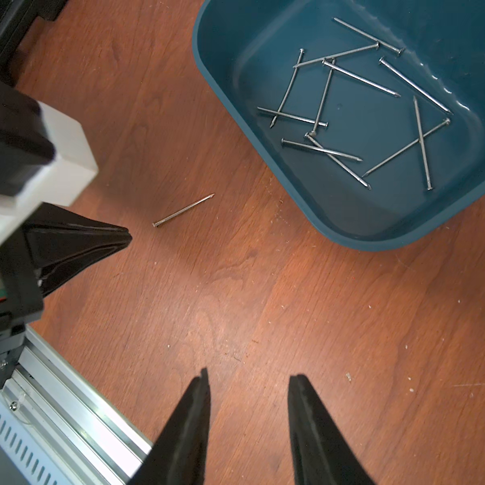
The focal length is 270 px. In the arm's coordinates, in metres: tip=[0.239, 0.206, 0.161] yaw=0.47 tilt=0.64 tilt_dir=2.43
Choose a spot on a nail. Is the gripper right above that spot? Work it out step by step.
Nail: at (335, 68)
Spot straight below the gripper: (301, 322)
Gap right in the image: about 0.036 m
Gap up in the image: about 0.214 m
Image right, in the arm's axes = (cos(yaw), sin(yaw)) = (cos(0.47), sin(0.47)) = (0.892, 0.453)
Image up, in the arm's axes = (-sin(yaw), cos(yaw)) = (-0.453, 0.892)
Move = gap right * image right + gap up * image up = 0.036 * (0.892, 0.453) + 0.214 * (-0.453, 0.892) = (-0.065, 0.207) m
New position = tip + move = (0.239, 0.206) + (-0.065, 0.207) = (0.174, 0.413) m
Distance to move = sqrt((-0.065)^2 + 0.207^2) = 0.217 m
Lined up (within 0.02 m)? 0.217 >= 0.02, so no
